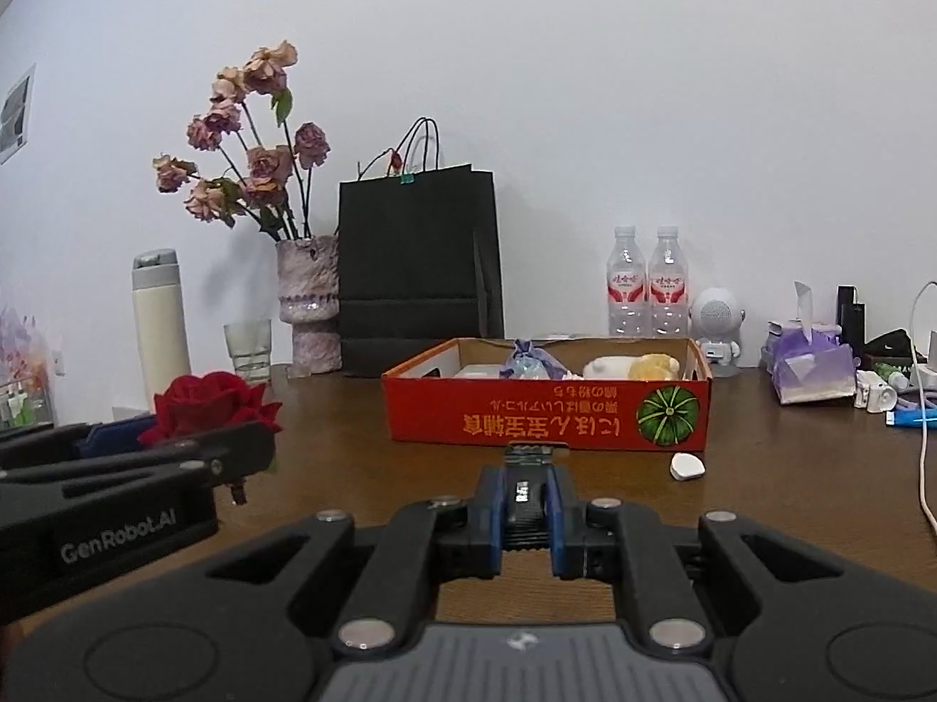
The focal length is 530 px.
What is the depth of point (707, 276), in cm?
79.8
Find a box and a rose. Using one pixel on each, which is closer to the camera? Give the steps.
Box: at (438, 407), depth ≈ 51.8 cm
Rose: at (311, 148), depth ≈ 73.2 cm
Comparison: 51.8 < 73.2
Closer to the camera: box
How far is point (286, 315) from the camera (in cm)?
85.1
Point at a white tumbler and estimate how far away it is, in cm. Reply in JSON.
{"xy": [158, 298], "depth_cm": 48.4}
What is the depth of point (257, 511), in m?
0.378
